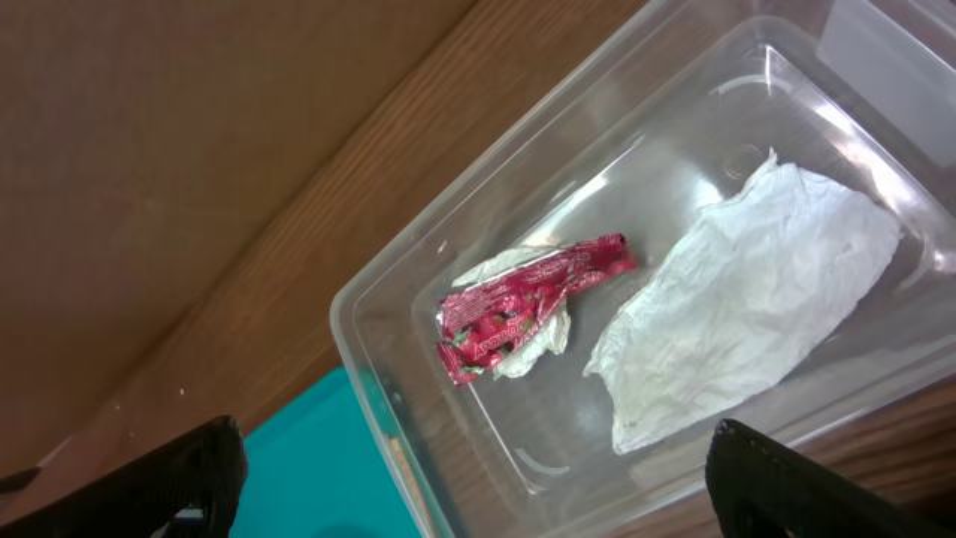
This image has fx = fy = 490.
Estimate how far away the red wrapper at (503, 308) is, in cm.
30.9
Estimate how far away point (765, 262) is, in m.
0.266
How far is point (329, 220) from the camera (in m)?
0.471
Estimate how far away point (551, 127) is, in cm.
27.1
